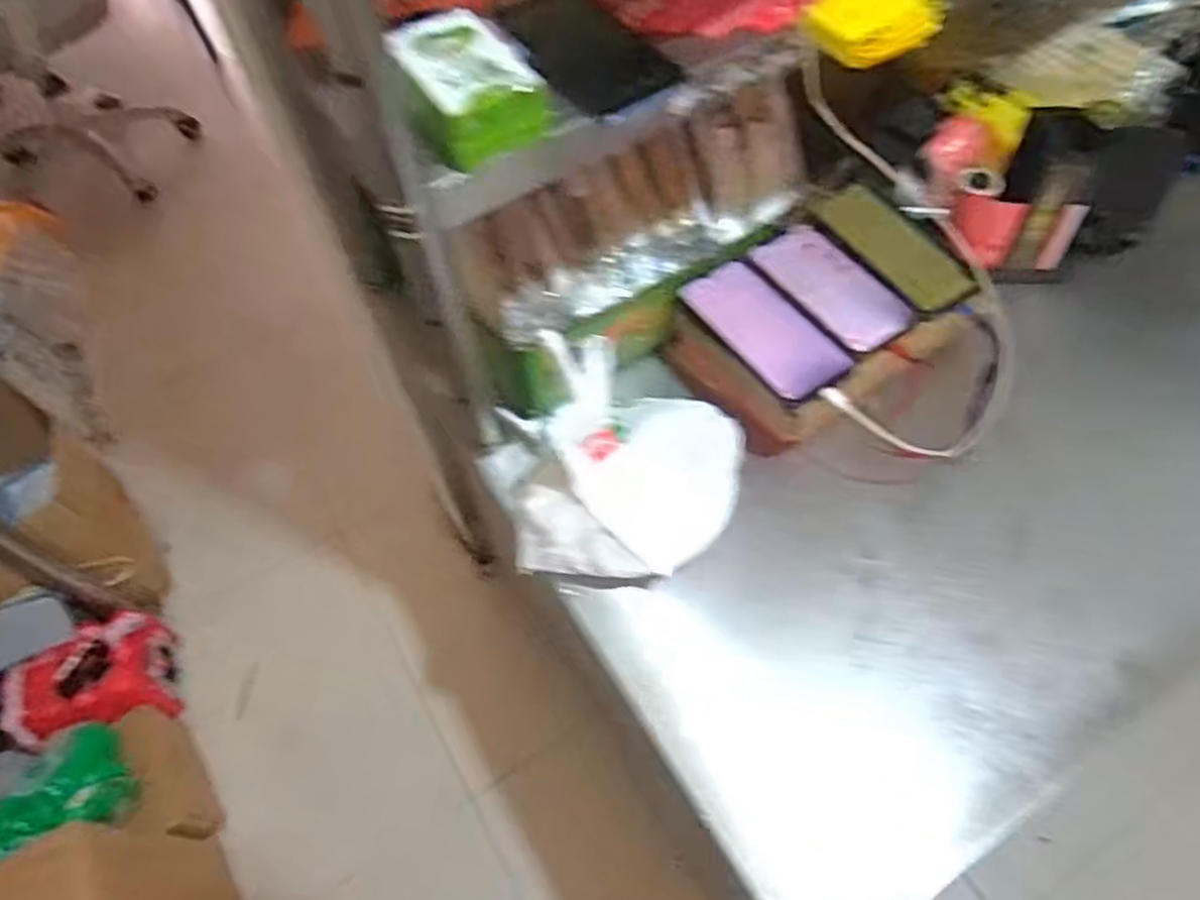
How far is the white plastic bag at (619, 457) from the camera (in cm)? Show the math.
Edges: (494, 455), (744, 455)
Actual size parallel to the image plane ≈ 20.1 cm
Size in the image = 744 − 494 = 250 px
Focal length ≈ 800 px
Distance = focal length × actual size / size in the image = 800 × 20.1 / 250 = 64.3 cm
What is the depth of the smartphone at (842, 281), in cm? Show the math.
Edges: (776, 237), (892, 339)
Actual size parallel to the image plane ≈ 13.7 cm
Size in the image = √((892 − 776)² + (339 − 237)²) = 154 px
Distance = focal length × actual size / size in the image = 800 × 13.7 / 154 = 71.2 cm
